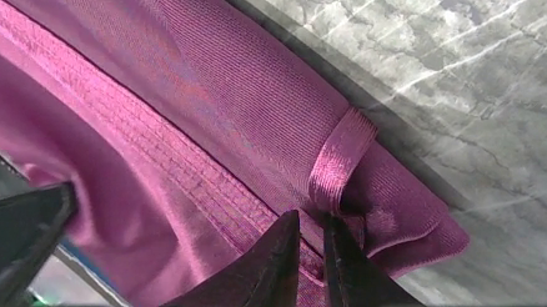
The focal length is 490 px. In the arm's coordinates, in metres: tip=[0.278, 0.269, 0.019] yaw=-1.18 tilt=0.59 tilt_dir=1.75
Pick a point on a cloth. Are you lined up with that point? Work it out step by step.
Cloth: pixel (75, 54)
Going straight down, the gripper lands at: (310, 225)
Gap right in the picture ~ -0.088 m
Gap up in the picture ~ 0.033 m
Picture right, in the arm's axes = (cos(yaw), sin(yaw)) = (cos(-1.18), sin(-1.18)) = (0.381, -0.925)
Picture up, in the arm's axes = (-sin(yaw), cos(yaw)) = (0.925, 0.381)
Move = gap right * picture right + gap up * picture up = -0.088 * (0.381, -0.925) + 0.033 * (0.925, 0.381) = (-0.003, 0.094) m
New position = tip + move = (0.278, 0.269) + (-0.003, 0.094) = (0.275, 0.363) m
Length of the move = sqrt((-0.003)**2 + 0.094**2) = 0.094 m
Lined up (within 0.02 m)? 0.094 >= 0.02, so no
